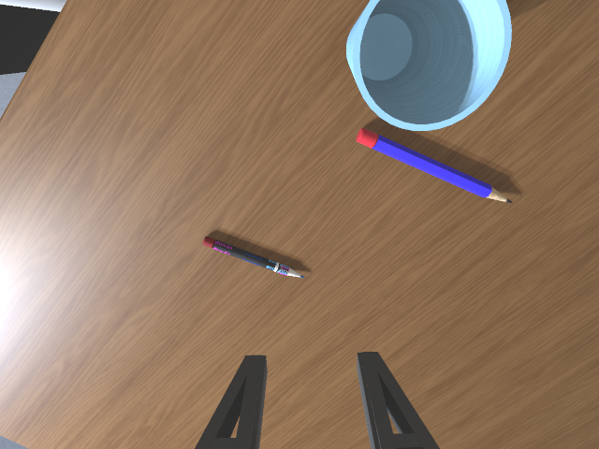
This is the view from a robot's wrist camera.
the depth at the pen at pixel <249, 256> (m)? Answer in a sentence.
In this image, the depth of the pen at pixel <249, 256> is roughly 0.321 meters.
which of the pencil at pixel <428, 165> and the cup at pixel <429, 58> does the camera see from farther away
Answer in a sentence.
Depth comparison of the pencil at pixel <428, 165> and the cup at pixel <429, 58>: the farther is the pencil.
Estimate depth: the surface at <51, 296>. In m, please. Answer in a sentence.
Relative to the camera, the surface at <51, 296> sits at a depth of 0.344 meters.
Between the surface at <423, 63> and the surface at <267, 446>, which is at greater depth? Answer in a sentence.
From the camera's viewpoint, the farther of the surface at <423, 63> and the surface at <267, 446> is the surface at <267, 446>.
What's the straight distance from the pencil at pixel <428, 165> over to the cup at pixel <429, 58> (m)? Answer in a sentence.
The distance from the pencil at pixel <428, 165> to the cup at pixel <429, 58> is 0.079 meters.
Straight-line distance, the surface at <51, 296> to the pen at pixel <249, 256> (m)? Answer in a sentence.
The Euclidean distance from the surface at <51, 296> to the pen at pixel <249, 256> measures 0.182 meters.
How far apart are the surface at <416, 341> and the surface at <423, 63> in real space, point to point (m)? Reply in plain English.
Straight-line distance, the surface at <416, 341> to the surface at <423, 63>: 0.250 meters.
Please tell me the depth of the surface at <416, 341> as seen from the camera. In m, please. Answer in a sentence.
Relative to the camera, the surface at <416, 341> sits at a depth of 0.370 meters.
